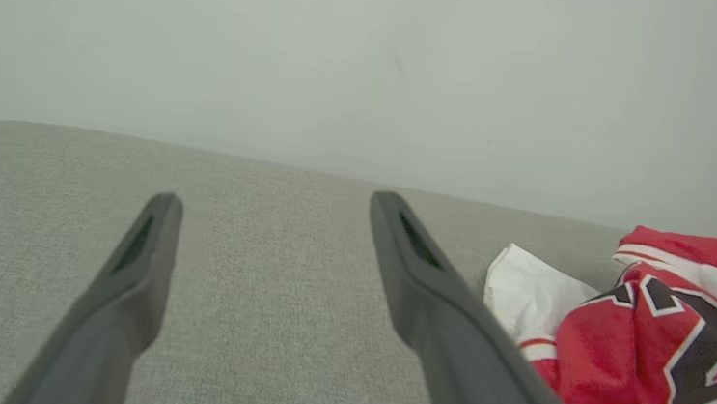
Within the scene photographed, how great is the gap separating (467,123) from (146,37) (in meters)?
0.433

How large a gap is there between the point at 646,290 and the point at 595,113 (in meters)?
0.483

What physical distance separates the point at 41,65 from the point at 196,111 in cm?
20.9

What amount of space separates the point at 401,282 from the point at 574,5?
0.632 meters

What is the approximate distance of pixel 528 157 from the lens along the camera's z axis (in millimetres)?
705

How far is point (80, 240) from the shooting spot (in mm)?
263

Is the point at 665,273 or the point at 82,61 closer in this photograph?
the point at 665,273

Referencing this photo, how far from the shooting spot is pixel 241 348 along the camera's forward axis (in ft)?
0.768

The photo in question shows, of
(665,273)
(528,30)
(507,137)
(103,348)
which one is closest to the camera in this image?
(103,348)

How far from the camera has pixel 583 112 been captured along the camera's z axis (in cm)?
68.2

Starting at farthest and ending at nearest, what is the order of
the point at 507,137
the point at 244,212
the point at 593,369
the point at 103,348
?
the point at 507,137
the point at 244,212
the point at 593,369
the point at 103,348

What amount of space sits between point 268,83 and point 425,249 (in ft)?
1.771

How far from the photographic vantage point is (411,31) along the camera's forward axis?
1.935 ft

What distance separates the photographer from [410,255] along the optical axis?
3.47 inches

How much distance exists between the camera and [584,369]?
0.847 feet

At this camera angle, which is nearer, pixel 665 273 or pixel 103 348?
pixel 103 348

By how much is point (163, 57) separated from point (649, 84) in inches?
24.76

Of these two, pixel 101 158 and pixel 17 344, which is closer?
pixel 17 344

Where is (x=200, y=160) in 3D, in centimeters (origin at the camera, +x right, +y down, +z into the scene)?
(-13.5, -3.5, 39.1)

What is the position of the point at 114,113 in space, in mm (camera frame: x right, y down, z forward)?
(-322, -117, 577)

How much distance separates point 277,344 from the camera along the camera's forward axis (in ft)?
0.798

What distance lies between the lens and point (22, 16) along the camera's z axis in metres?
0.499

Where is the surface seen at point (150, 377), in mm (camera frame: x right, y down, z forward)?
(-93, 80, 205)
